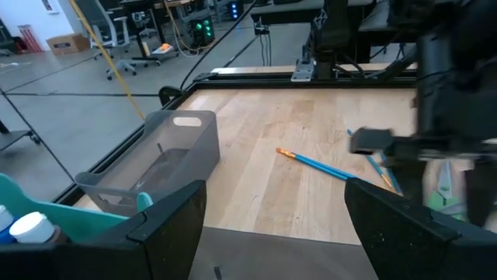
left or right to line up w/ the blue brush seen at (x=330, y=168)?
Easy: right.

If the hand keeps moving straight where it points, how far until the fingertips are level with the blue brush seen at (x=330, y=168)?
The blue brush seen at (x=330, y=168) is 9.9 inches ahead.

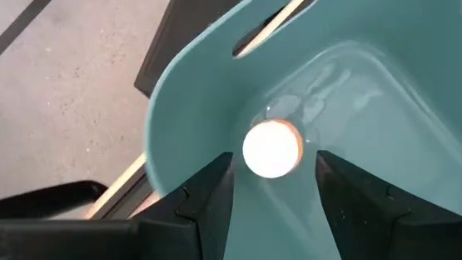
If the hand keeps moving straight where it points, how far until the fingertips are level with the white cap seen at (x=270, y=149)?
The white cap seen at (x=270, y=149) is 0.8 inches ahead.

